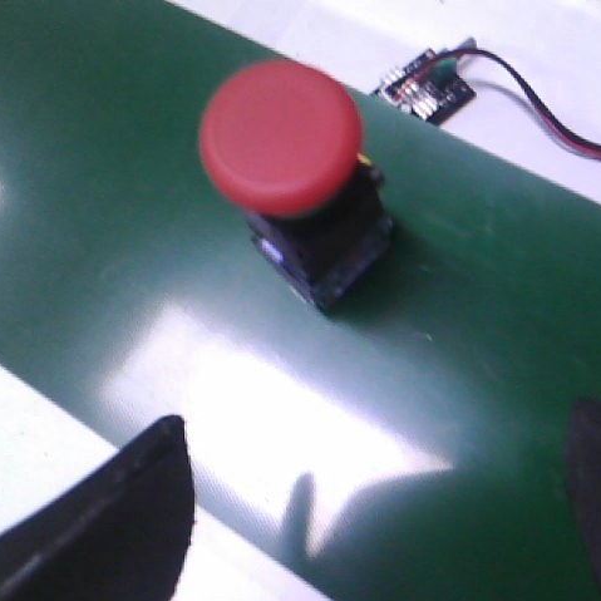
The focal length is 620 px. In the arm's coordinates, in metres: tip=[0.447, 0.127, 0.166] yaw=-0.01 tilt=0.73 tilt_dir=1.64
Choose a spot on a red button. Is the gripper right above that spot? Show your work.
Red button: pixel (281, 134)
Spot straight below the gripper: (403, 482)
Gap right in the image ≈ -0.020 m
Gap up in the image ≈ 0.064 m
Image right, in the arm's axes = (cos(yaw), sin(yaw)) = (cos(-0.01), sin(-0.01)) = (1.000, -0.010)
Image up, in the arm's axes = (-sin(yaw), cos(yaw)) = (0.010, 1.000)
Move = gap right · image right + gap up · image up = -0.020 · (1.000, -0.010) + 0.064 · (0.010, 1.000) = (-0.019, 0.064) m
New position = tip + move = (0.447, 0.127) + (-0.019, 0.064) = (0.428, 0.191) m
Length of the move = √((-0.019)² + 0.064²) = 0.067 m
Lined up (within 0.02 m)? 0.067 ≥ 0.02, so no
